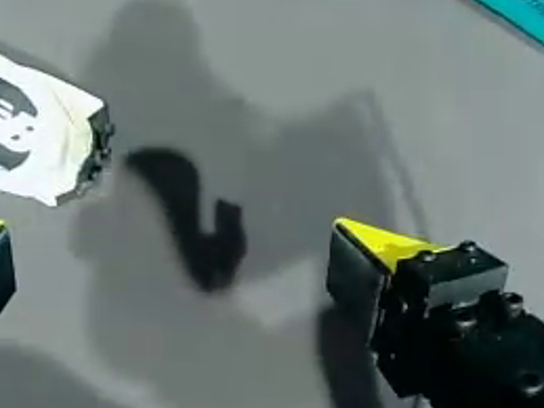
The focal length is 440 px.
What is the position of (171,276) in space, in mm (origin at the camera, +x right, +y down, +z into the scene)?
(-80, 62, 363)

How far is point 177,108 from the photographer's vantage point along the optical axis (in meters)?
0.34

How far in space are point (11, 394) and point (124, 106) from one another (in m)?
0.30

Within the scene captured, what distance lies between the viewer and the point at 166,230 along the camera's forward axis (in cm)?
35.6

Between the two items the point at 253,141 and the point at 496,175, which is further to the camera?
the point at 496,175

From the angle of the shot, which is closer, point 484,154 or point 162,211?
point 162,211

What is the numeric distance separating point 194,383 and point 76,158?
0.804 feet

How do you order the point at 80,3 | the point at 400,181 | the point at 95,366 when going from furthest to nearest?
the point at 400,181
the point at 95,366
the point at 80,3

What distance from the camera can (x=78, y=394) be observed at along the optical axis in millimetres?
362

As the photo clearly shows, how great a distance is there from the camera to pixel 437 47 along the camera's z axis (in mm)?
396

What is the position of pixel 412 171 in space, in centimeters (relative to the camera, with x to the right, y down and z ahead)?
(13.2, -2.4, 40.6)

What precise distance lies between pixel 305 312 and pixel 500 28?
1.143ft

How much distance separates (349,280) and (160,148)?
0.840 ft

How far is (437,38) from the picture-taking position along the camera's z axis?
395 mm

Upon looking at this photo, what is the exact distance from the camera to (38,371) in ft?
1.15

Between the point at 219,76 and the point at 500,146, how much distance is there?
30.8 cm

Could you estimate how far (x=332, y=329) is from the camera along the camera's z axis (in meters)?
0.41

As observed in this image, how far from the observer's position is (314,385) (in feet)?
1.37

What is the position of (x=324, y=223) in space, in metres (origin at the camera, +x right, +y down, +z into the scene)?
(0.046, 0.019, 0.390)

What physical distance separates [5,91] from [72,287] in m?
0.17

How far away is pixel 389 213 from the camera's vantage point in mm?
406

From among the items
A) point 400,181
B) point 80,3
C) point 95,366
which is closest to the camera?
point 80,3

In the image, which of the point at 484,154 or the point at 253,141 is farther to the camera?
the point at 484,154
